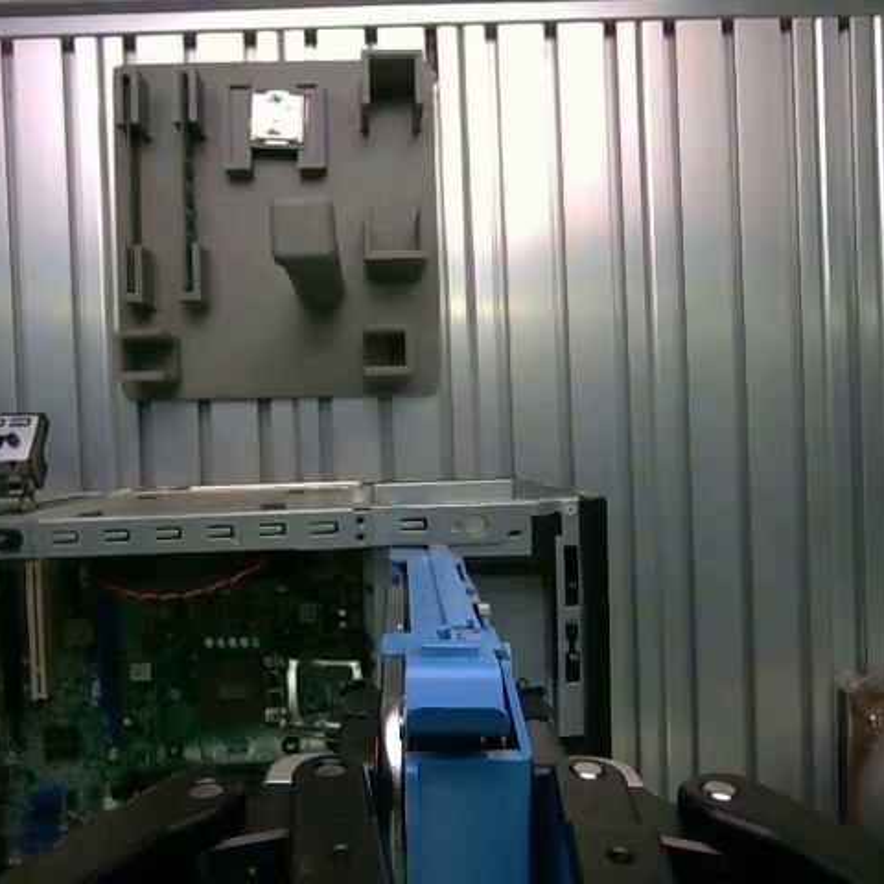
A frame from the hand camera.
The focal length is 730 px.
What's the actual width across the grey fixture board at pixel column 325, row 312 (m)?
0.201 m
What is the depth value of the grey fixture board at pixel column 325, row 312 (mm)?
471 mm
